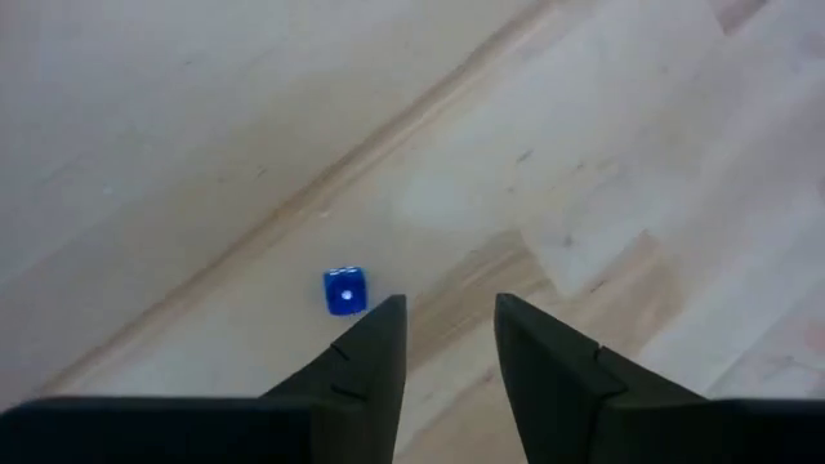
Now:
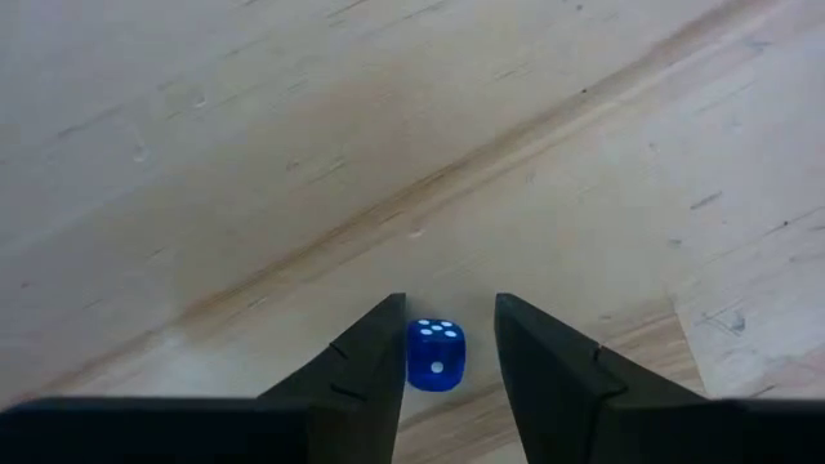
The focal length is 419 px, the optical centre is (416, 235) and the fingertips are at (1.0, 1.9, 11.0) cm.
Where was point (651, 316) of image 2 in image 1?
[507, 246]
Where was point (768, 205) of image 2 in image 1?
[565, 152]
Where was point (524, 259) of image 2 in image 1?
[407, 218]
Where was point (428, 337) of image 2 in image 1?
[335, 275]
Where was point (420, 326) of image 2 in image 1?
[331, 272]
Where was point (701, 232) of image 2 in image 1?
[527, 178]
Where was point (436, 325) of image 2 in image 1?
[343, 269]
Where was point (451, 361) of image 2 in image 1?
[358, 290]
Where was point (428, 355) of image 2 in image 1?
[339, 286]
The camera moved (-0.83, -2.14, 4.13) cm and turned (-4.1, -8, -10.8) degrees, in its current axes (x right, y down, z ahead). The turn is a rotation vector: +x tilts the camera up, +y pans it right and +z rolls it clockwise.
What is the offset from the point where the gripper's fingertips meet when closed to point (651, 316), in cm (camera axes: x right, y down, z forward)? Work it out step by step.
Match in image 1: (507, 246)
Lens distortion: small
Corrected for the turn = (507, 246) rotated by (4.1, 8, 10.8) degrees = (569, 239)
Shift in x = 569 − 651 = -82 px
Pixels from centre = 569 − 416 = 153 px
Depth = (focal length × move right − pixels from centre × move ahead) ÷ shift = (419 × (-0.83) − 153 × 4.13) ÷ (-82) = (-347.77 − 631.89) ÷ (-82) = -979.66 ÷ (-82) = 11.9 cm
Right of the camera = (x − centre x) × depth ÷ focal length = (651 − 416) × 11.9 ÷ 419 = 6.7 cm
Down from the camera = (y − centre y) × depth ÷ focal length = (316 − 235) × 11.9 ÷ 419 = 2.3 cm
From the fingertips = (right, down, depth) − fingertips = (6.7, 2.3, 11.9) − (1.0, 1.9, 11.0) = (5.7, 0.4, 0.9) cm
Between the fingers? no
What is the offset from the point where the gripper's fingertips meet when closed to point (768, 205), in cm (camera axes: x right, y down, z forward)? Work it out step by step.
Match in image 1: (565, 152)
Lens distortion: small
Corrected for the turn = (565, 152) rotated by (4.1, 8, 10.8) degrees = (655, 152)
Shift in x = 655 − 768 = -113 px
Pixels from centre = 655 − 416 = 239 px
Depth = (focal length × move right − pixels from centre × move ahead) ÷ shift = (419 × (-0.83) − 239 × 4.13) ÷ (-113) = (-347.77 − 987.07) ÷ (-113) = -1334.84 ÷ (-113) = 11.8 cm
Right of the camera ≈ 10.1 cm
Down from the camera ≈ -0.9 cm
From the fingertips = (right, down, depth) − fingertips = (10.1, -0.9, 11.8) − (1.0, 1.9, 11.0) = (9.1, -2.8, 0.8) cm
Between the fingers? no
